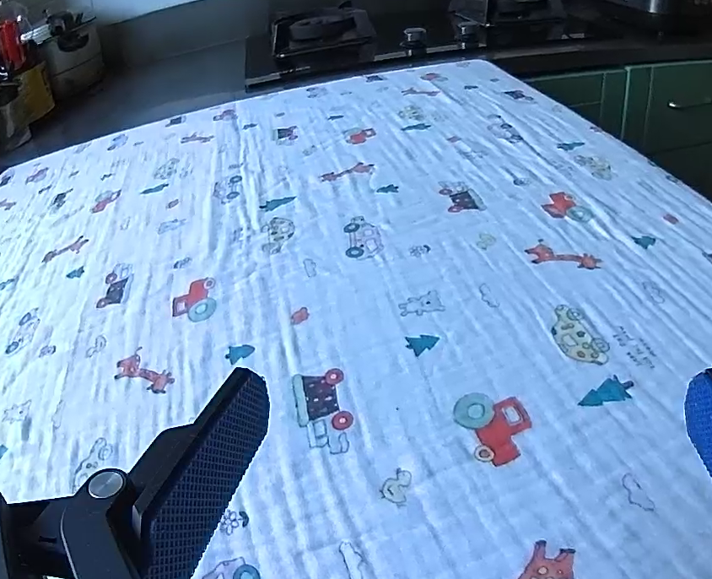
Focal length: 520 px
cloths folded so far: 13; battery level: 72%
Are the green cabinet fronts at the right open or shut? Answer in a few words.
They are shut.

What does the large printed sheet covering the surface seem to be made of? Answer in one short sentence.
It seems to be made of thin, crinkly cotton fabric.

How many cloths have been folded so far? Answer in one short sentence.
So far, 13 cloths have been folded.

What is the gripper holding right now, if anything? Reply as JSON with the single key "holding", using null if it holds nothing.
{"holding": null}

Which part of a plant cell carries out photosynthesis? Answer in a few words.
The chloroplast

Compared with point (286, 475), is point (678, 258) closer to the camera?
no

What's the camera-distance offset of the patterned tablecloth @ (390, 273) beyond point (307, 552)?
13.9 cm

